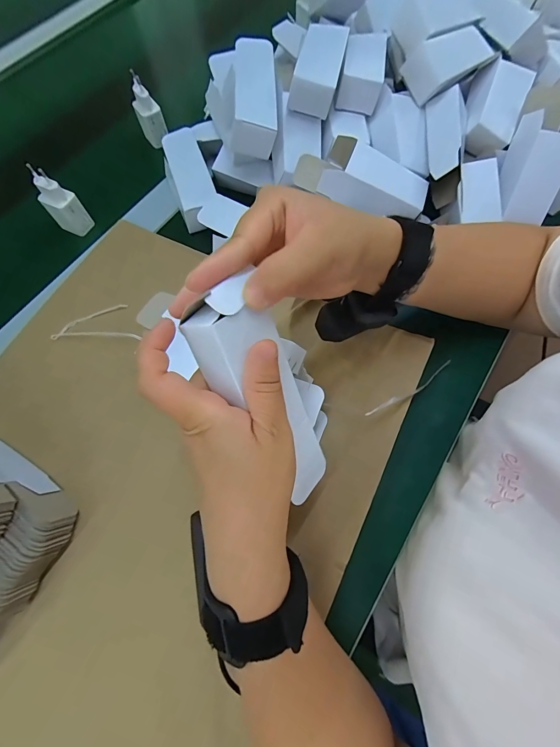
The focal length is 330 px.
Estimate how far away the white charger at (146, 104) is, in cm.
45.1
